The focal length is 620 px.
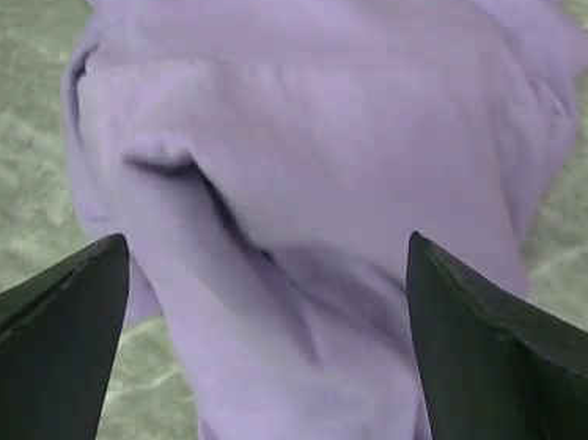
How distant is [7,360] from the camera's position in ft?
0.28

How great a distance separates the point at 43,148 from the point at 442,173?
0.19 meters

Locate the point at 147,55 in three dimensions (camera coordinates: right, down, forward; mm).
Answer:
(-56, -63, 232)

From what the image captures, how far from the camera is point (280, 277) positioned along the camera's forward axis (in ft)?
0.83

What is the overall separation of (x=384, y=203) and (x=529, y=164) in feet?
0.21

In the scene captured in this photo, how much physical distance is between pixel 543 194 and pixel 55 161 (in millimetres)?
225

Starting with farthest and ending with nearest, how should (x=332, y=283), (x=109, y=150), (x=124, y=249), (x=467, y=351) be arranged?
(x=332, y=283), (x=109, y=150), (x=124, y=249), (x=467, y=351)

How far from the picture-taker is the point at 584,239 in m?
0.28

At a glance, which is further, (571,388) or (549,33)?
(549,33)

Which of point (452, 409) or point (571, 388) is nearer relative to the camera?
point (571, 388)

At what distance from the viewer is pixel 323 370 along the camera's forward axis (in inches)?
9.84

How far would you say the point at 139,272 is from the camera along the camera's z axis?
0.28 metres

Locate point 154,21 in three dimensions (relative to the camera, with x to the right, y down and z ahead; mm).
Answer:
(-56, -80, 241)

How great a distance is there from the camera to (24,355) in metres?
0.09

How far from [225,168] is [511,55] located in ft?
0.41

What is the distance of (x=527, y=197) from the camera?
10.28 inches

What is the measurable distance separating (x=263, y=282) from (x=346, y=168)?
5.6 centimetres

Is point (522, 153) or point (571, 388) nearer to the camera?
point (571, 388)

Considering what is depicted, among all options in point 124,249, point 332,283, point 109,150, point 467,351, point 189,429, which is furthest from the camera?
point 189,429

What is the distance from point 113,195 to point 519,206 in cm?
16.6

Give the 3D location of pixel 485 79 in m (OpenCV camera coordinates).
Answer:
(0.076, -0.056, 0.242)

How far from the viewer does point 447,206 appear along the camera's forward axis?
0.25 meters

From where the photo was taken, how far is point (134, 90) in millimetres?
227
